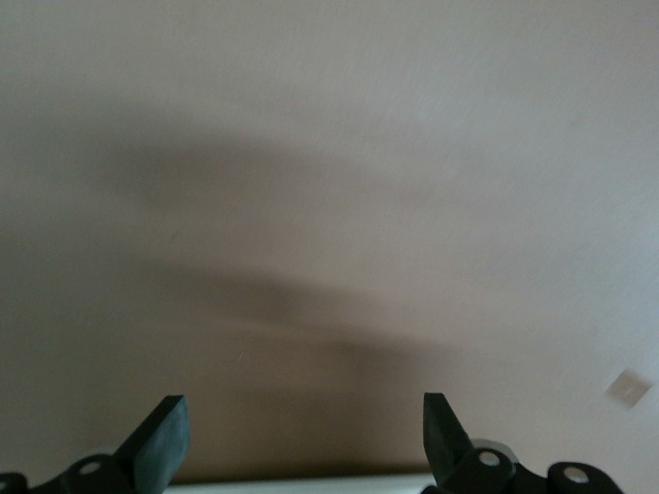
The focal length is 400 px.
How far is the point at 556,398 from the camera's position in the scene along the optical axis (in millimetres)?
282

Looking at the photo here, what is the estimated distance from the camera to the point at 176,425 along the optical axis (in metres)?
0.139

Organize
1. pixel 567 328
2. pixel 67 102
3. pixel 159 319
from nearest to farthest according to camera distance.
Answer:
pixel 67 102
pixel 159 319
pixel 567 328

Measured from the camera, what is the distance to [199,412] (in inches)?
10.20

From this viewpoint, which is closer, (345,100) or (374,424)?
(345,100)

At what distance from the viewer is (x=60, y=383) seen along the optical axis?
24.4cm

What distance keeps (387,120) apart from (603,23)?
0.415 feet

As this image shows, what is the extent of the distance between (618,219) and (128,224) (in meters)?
0.293

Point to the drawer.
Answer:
[301,485]

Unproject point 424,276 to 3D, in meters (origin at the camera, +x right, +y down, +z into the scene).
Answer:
(0.057, 0.015, 0.246)

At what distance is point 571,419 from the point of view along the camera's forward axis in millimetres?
289

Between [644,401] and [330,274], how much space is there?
254 millimetres

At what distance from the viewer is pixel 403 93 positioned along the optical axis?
214 mm

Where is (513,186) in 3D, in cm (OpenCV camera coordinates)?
(10.6, -3.8, 23.4)

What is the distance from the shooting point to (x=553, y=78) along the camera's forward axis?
0.718 ft

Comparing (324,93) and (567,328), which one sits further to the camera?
(567,328)

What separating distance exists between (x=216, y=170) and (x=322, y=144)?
0.195ft

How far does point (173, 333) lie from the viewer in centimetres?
24.2
